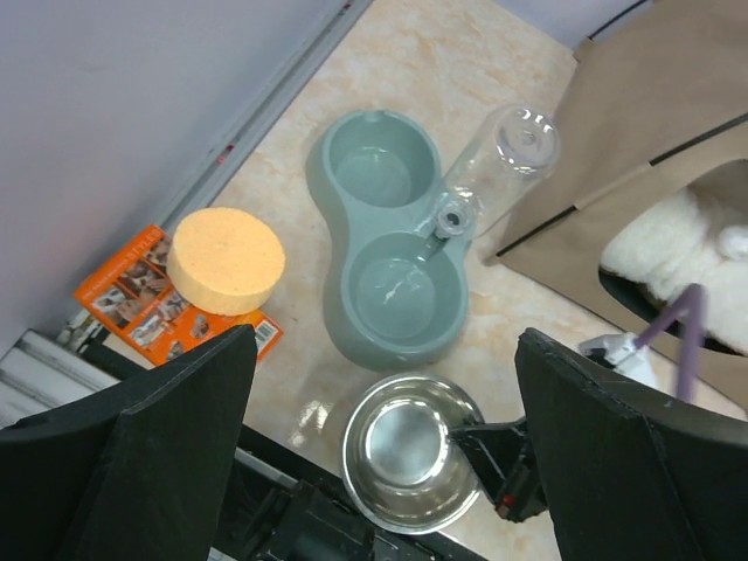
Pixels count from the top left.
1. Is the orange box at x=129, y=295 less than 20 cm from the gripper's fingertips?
no
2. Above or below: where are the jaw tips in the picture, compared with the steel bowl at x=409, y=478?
above
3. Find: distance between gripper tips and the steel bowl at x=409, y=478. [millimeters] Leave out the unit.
319
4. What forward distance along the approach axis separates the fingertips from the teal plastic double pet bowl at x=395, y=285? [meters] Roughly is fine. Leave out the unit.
0.25
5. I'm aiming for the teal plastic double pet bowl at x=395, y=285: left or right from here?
right
